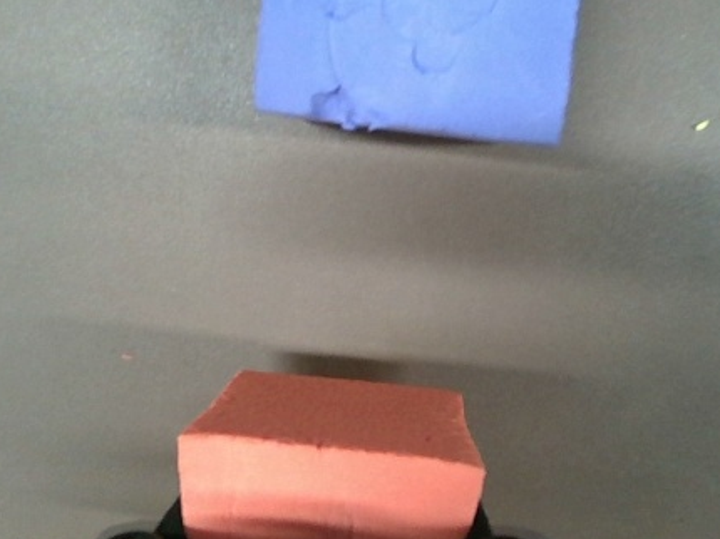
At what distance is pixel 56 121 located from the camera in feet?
0.63

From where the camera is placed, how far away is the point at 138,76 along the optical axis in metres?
0.19

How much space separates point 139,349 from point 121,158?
0.06 m

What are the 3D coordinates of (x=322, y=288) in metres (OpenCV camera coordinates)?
(-0.011, 0.006, 0.197)

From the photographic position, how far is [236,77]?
0.19 metres

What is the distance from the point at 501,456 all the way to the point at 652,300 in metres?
0.07

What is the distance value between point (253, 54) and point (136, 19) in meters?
0.04

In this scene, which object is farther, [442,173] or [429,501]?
[442,173]

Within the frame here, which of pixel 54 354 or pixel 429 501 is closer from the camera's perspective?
pixel 429 501

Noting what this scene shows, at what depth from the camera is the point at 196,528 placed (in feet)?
0.41

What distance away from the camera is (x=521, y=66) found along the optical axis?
0.13 metres

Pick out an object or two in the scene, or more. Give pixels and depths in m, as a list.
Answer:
- orange block (329, 509): 0.121 m

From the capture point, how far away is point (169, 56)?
186mm

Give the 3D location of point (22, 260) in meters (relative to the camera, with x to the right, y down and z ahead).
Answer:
(-0.104, -0.003, 0.201)

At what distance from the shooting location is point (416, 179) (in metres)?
0.19

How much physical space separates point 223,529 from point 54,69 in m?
0.14

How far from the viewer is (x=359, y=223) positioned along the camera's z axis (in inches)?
7.57

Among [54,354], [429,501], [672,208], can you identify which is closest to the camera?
[429,501]
